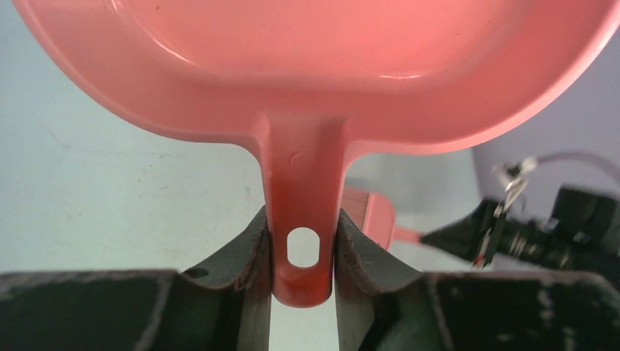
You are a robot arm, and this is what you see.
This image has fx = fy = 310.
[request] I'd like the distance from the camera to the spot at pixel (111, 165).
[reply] 431 mm
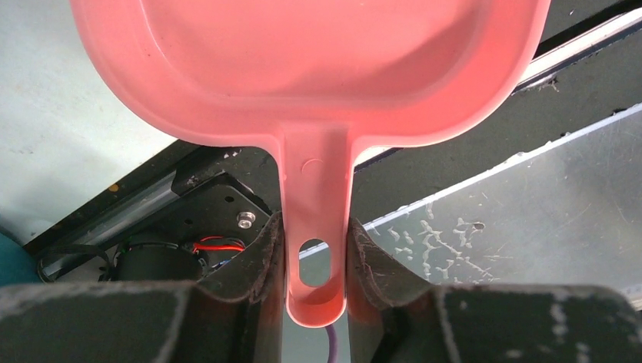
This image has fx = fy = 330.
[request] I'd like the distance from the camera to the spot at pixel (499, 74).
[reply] 109 mm
